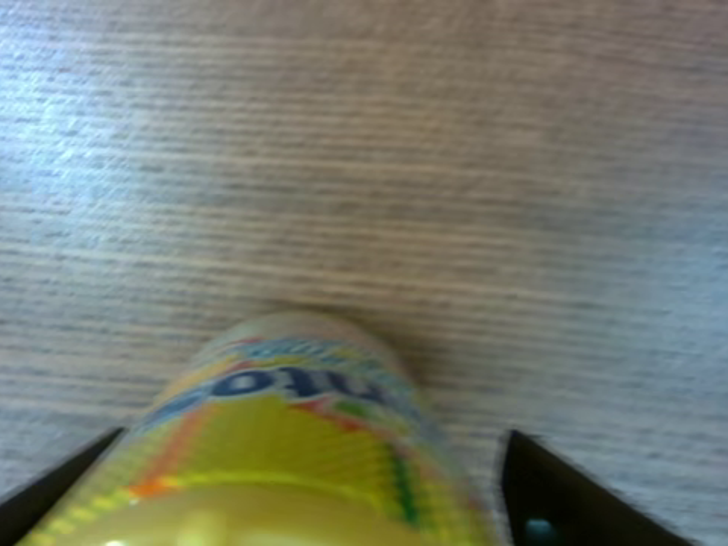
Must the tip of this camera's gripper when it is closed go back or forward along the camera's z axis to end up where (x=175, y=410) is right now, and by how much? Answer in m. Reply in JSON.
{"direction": "back", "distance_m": 0.025}

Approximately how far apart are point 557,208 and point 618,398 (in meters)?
0.047

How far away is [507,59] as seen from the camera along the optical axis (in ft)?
0.350

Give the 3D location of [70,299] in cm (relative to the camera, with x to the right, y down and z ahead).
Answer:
(-6.8, 0.6, 10.8)

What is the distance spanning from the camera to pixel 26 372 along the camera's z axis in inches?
4.34

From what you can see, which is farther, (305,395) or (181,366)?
(181,366)

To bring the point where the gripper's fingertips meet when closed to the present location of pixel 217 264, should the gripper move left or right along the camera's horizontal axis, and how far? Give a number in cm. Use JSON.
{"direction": "left", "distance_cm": 2.4}

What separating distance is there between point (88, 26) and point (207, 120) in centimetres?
3.2

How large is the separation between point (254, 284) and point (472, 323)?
0.166 feet

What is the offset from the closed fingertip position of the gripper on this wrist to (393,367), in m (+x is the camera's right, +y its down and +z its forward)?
(0.015, -0.015, 0.009)

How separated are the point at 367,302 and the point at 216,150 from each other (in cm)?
4.8

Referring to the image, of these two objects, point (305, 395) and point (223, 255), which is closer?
point (305, 395)

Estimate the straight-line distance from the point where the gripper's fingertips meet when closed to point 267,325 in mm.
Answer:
27

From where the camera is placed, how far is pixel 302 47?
0.341 feet

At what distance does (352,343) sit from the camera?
10.0 centimetres

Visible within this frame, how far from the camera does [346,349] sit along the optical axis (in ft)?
0.308

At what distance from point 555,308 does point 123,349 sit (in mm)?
100

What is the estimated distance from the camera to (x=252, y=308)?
0.111 metres

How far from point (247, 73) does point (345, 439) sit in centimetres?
8.0

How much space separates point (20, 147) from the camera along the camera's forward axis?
0.338ft

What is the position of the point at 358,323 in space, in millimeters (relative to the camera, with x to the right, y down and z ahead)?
(-1, 12, 113)

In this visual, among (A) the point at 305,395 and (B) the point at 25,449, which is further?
(B) the point at 25,449

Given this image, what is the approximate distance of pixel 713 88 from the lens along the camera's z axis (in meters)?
0.110

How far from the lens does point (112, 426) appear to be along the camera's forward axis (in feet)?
0.372

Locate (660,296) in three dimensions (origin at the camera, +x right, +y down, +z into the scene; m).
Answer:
(0.066, 0.005, 0.116)
